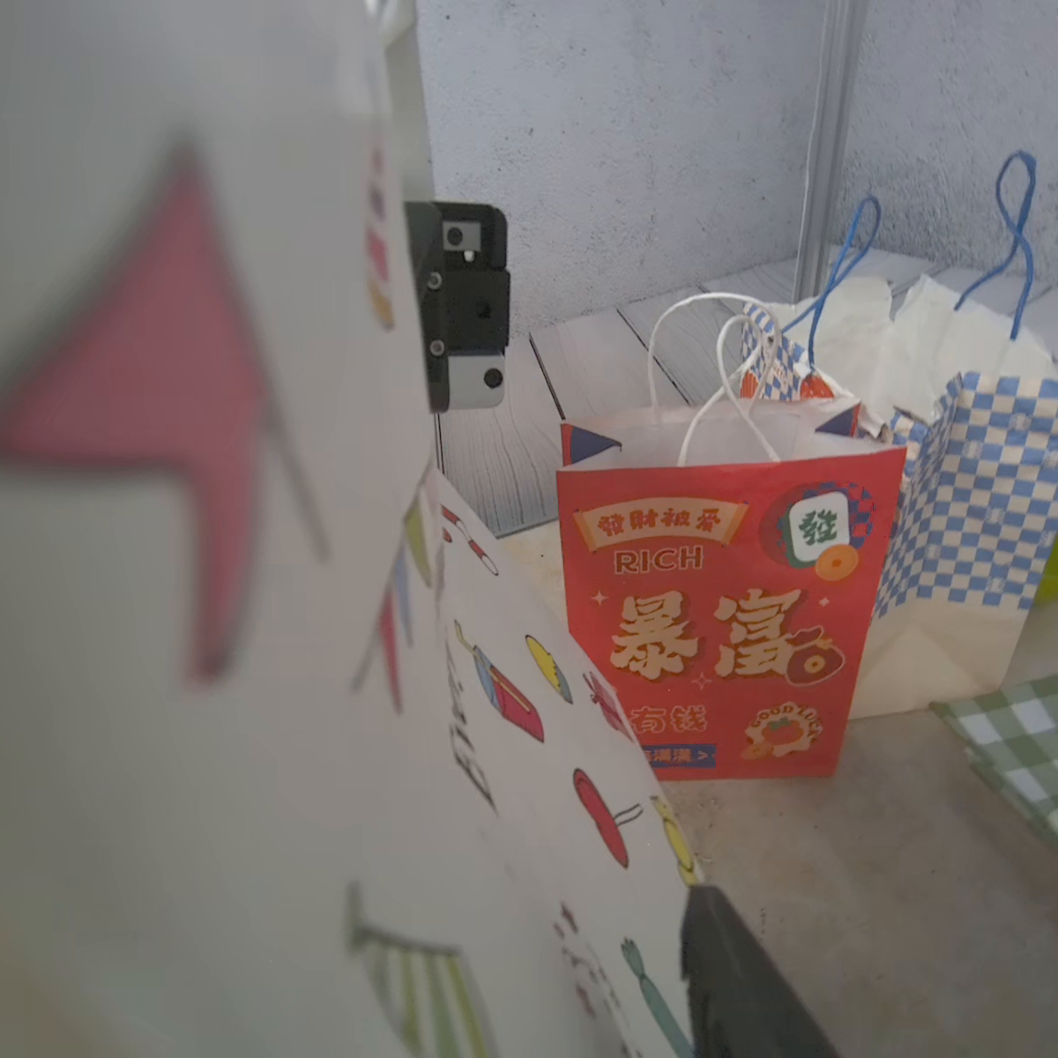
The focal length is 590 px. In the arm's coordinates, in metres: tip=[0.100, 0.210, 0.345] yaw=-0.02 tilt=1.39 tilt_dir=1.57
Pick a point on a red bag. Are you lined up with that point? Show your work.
Red bag: at (713, 622)
Spot straight below the gripper: below the picture
Gap right in the picture ≈ 0.088 m
Gap up in the picture ≈ 0.257 m
Picture right, in the arm's axes = (cos(yaw), sin(yaw)) = (cos(-0.02), sin(-0.02)) = (1.000, -0.020)
Picture up, in the arm's axes = (-sin(yaw), cos(yaw)) = (0.020, 1.000)
Move = gap right × picture right + gap up × picture up = 0.088 × (1.000, -0.020) + 0.257 × (0.020, 1.000) = (0.093, 0.255) m
New position = tip + move = (0.100, 0.210) + (0.093, 0.255) = (0.193, 0.465) m
Distance to move = √(0.093² + 0.255²) = 0.271 m
Lined up (within 0.02 m)? 0.271 ≥ 0.02, so no
